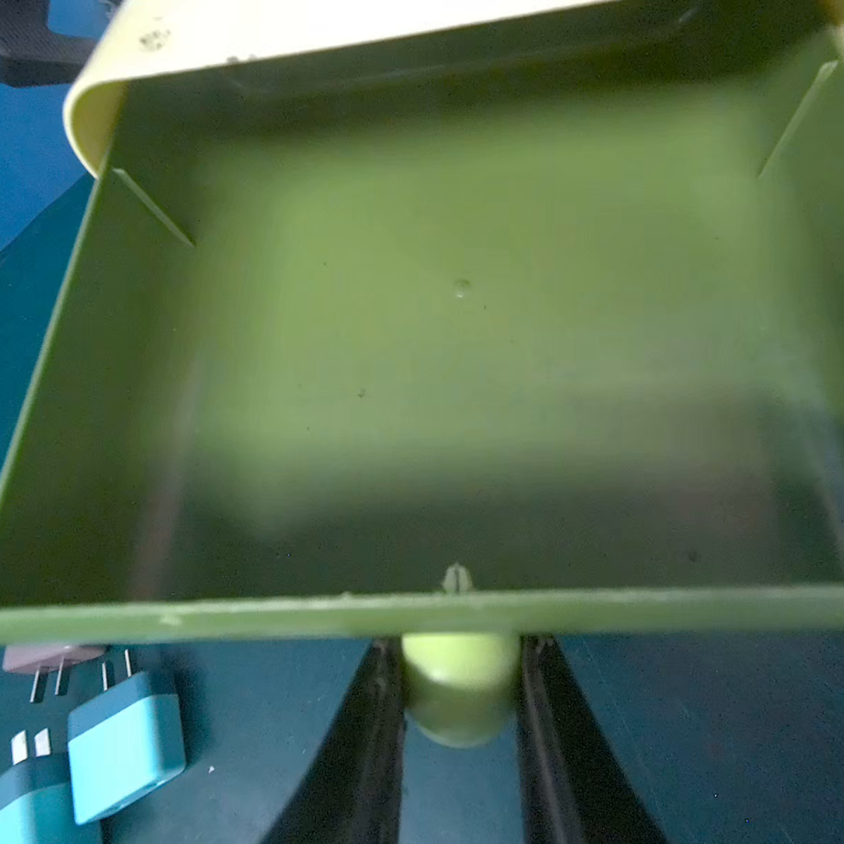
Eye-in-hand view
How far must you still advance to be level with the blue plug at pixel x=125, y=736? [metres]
0.073 m forward.
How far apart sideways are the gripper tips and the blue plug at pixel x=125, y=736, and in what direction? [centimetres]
Approximately 15.3 cm to the left.
